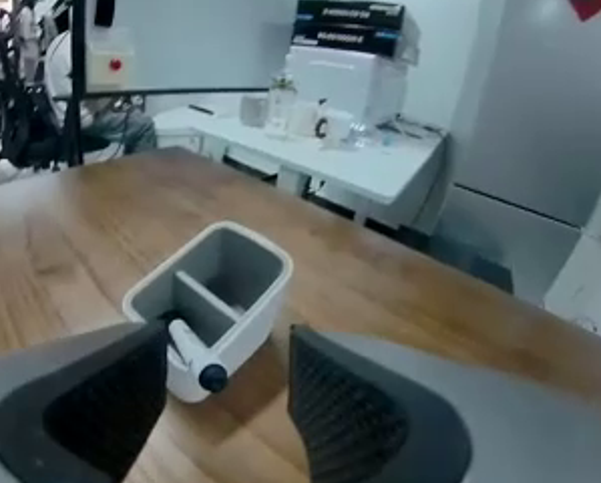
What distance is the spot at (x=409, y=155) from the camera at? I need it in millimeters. Around 880 mm.
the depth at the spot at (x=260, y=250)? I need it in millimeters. Around 279 mm.
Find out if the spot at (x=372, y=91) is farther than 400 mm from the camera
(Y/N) Y.
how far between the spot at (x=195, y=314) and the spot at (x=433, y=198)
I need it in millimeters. Around 1406 mm.
